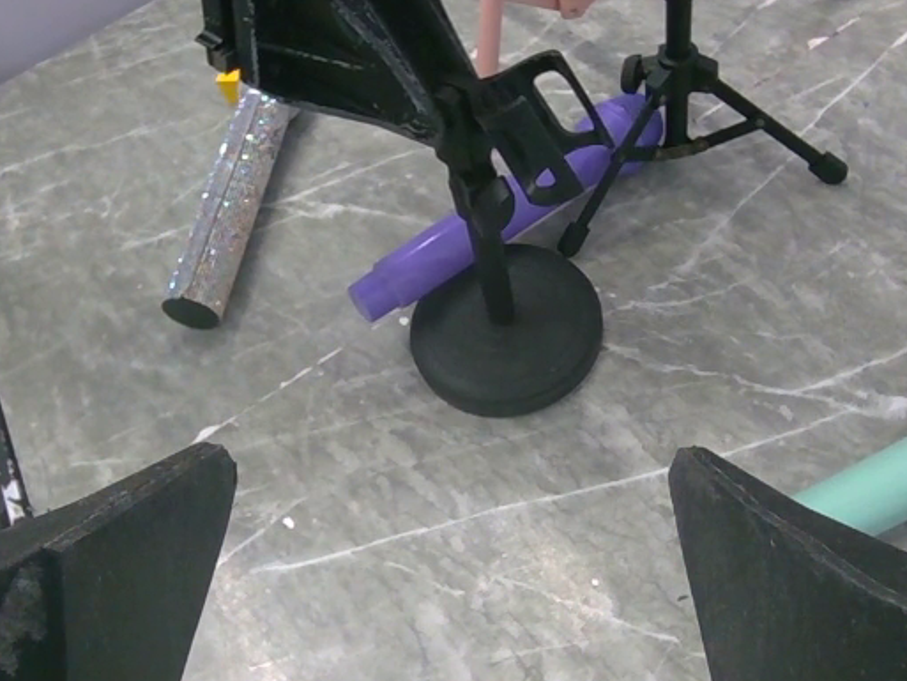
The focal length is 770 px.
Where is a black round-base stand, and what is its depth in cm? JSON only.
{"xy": [501, 370], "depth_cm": 43.7}
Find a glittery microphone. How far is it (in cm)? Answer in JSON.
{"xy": [209, 264], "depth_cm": 50.3}
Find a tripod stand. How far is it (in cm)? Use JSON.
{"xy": [678, 75], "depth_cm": 43.6}
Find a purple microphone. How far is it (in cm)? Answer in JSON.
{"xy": [432, 257], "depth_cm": 44.2}
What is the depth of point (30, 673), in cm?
8.5
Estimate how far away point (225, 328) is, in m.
0.52
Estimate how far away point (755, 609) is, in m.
0.10
